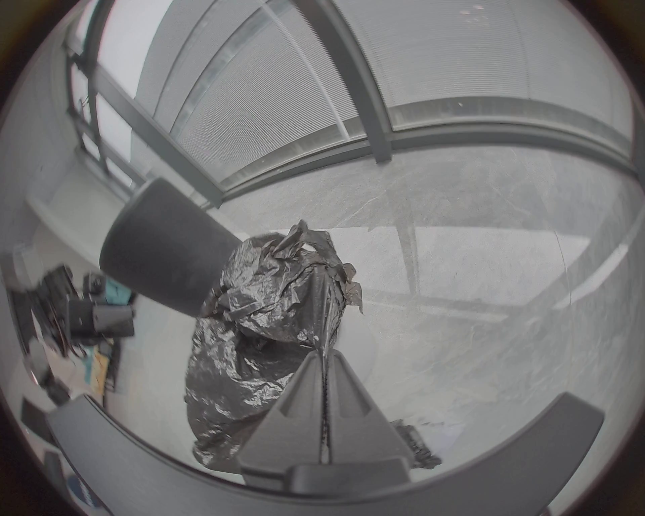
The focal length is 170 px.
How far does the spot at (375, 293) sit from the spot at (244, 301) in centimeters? 29.3
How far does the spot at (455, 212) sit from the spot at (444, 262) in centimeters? 13.4
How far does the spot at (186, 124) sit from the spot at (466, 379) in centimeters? 159.7
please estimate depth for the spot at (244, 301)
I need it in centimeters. 14.3
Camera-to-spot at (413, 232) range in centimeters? 38.4
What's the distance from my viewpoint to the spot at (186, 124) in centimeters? 73.5
